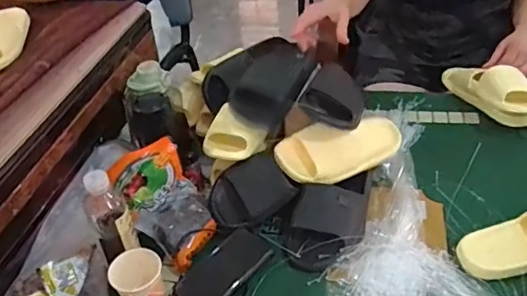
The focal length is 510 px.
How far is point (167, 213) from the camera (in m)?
0.779
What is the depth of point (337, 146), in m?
0.872
